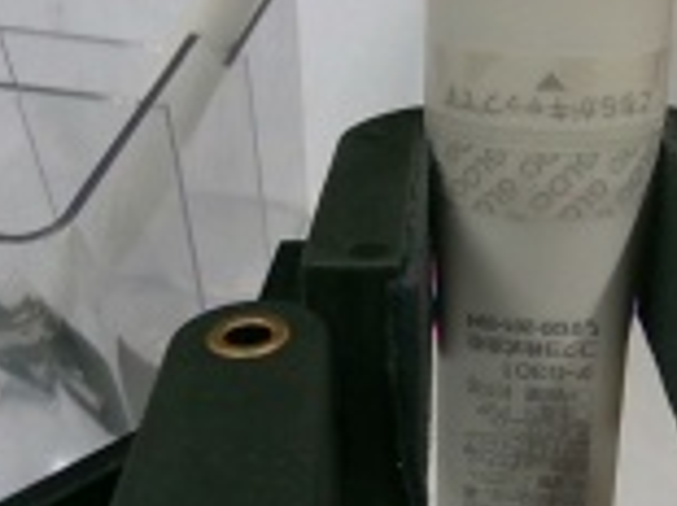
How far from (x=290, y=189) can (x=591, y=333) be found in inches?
7.19

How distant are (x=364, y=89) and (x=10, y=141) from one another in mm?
179

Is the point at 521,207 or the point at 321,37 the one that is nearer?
the point at 521,207

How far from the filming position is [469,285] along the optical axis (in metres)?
0.091

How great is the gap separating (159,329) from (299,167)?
0.306ft

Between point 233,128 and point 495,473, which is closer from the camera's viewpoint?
point 495,473

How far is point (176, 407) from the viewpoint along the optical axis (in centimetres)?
6.6

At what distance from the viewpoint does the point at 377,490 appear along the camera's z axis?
0.080 metres

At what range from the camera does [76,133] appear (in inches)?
7.34

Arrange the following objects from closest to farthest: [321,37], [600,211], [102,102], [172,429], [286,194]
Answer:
1. [172,429]
2. [600,211]
3. [102,102]
4. [286,194]
5. [321,37]

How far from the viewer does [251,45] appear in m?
0.216

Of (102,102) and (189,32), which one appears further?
(189,32)

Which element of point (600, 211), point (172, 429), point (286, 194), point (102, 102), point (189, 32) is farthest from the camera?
point (286, 194)

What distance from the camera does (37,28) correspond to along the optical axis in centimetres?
24.3

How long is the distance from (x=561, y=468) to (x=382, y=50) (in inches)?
11.50

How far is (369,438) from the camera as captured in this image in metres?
0.079

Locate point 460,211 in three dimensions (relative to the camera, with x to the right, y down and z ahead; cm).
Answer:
(1.2, -0.4, 8.8)

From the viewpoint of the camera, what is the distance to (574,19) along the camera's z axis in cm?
7.7

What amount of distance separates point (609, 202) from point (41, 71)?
0.177 meters

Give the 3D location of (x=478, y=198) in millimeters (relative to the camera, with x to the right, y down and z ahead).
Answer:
(13, -5, 86)

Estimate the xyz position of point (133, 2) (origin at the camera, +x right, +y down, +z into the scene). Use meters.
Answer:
(-0.053, -0.066, 0.260)

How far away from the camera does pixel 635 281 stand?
92 millimetres

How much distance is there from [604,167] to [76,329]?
10.4 centimetres
